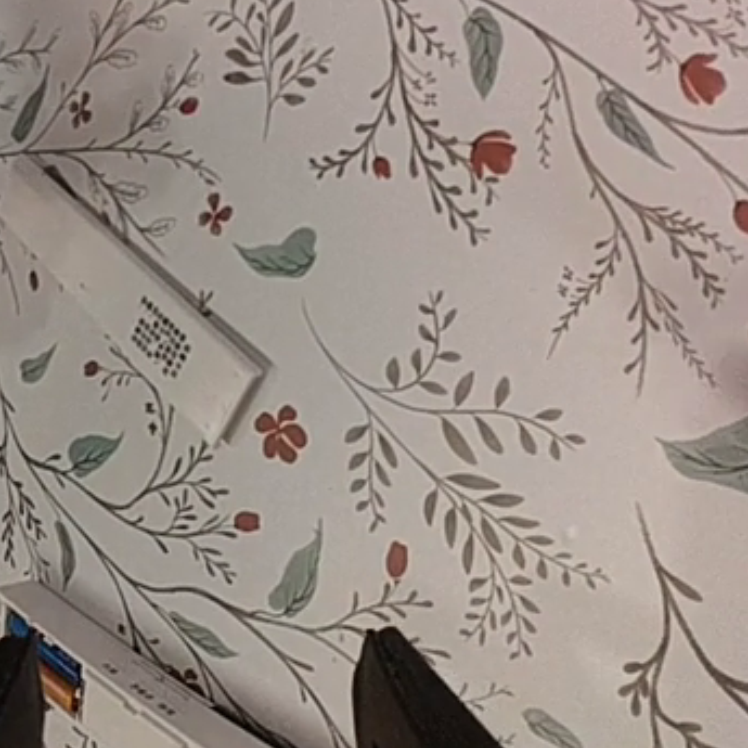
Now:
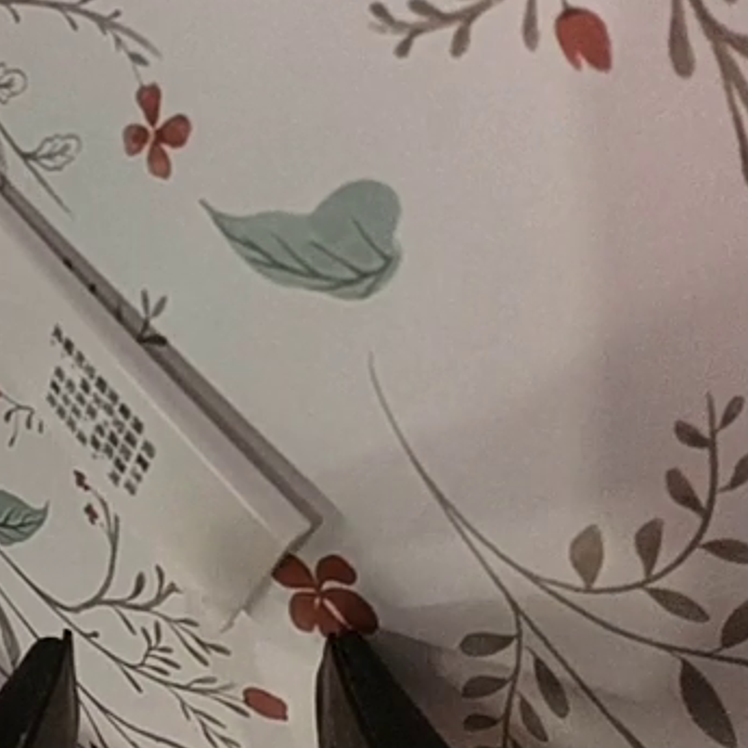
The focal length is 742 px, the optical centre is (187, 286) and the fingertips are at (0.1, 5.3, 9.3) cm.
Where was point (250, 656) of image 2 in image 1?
[241, 489]
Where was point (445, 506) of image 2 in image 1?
[333, 362]
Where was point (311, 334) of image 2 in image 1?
[278, 296]
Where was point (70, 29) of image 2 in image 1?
[175, 167]
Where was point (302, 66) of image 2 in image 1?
[281, 184]
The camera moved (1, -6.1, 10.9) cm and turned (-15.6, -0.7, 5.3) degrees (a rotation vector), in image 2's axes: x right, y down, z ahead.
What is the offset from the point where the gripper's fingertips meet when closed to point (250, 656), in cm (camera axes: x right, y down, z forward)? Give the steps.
In image 1: (241, 489)
Lens distortion: too large to triangulate
Estimated depth ≈ 10.8 cm
Right of the camera ≈ 1.0 cm
Down from the camera ≈ 5.9 cm
From the fingertips = (right, down, depth) - fingertips = (1.0, 5.9, 10.8) - (0.1, 5.3, 9.3) = (0.9, 0.6, 1.5) cm
Would closing now pinch that exact spot? maybe
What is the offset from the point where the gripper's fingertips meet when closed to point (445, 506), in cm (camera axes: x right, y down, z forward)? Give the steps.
In image 1: (333, 362)
Lens distortion: significant, but it mostly cancels in the depth
With the camera's turn undone = (333, 362) rotated by (15.6, 0.7, -5.3) degrees = (341, 144)
Disparity in y = 144 - 506 = -362 px
Pixels from centre = 144 - 286 = -142 px
Depth = (focal length × move down - pixels from centre × move ahead) / disparity = (742 × (-6.1) - (-142) × 10.9) / (-362) = (-4526.2 - (-1547.8)) / (-362) = -2978.4 / (-362) = 8.2 cm
Right of the camera ≈ 3.1 cm
Down from the camera ≈ 2.6 cm
From the fingertips = (right, down, depth) - fingertips = (3.1, 2.6, 8.2) - (0.1, 5.3, 9.3) = (3.0, -2.7, -1.1) cm
Would closing now pinch that exact spot? no
